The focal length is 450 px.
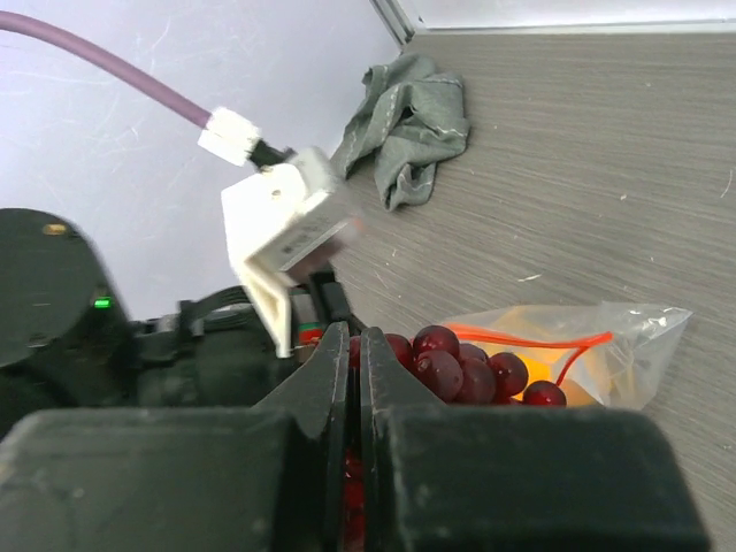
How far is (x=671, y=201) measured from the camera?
430 mm

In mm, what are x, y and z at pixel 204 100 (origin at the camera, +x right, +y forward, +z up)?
(-231, 658, 265)

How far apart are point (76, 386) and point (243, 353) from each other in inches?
2.65

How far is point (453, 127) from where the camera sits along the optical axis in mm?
593

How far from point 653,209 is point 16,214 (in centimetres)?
49.4

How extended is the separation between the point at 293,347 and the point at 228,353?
0.118ft

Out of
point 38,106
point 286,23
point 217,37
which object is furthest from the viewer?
point 286,23

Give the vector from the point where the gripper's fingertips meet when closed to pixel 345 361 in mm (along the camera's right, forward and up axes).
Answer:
(-2, -39, -2)

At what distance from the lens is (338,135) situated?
0.821 meters

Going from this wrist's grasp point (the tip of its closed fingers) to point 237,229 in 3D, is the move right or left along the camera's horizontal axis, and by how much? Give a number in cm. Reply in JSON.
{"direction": "left", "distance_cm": 4.2}

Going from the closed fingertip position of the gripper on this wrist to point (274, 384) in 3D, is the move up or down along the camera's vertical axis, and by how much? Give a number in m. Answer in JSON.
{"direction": "down", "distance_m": 0.028}

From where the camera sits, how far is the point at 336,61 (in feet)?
2.519

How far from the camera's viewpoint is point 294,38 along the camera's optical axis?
70.8 cm

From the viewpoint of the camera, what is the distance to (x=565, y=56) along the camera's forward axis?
577 mm

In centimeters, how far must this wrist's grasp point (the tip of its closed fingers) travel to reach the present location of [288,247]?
4.0

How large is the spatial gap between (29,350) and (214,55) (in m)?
0.636

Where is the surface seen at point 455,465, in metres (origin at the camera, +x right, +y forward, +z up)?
(0.007, 0.032, -0.013)

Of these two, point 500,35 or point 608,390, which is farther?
point 500,35

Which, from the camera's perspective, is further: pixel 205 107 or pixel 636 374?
pixel 205 107

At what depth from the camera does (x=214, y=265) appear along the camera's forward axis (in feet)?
2.508

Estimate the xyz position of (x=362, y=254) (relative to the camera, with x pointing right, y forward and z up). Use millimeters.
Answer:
(1, 637, 37)

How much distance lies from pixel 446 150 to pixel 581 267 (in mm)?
245

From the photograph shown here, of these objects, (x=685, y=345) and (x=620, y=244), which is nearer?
(x=685, y=345)

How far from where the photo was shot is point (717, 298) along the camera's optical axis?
0.377 meters

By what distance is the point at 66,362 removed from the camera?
0.436ft

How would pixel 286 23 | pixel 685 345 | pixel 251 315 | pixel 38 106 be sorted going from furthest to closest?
pixel 286 23 > pixel 38 106 > pixel 685 345 > pixel 251 315

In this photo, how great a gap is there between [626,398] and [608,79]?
1.226 feet
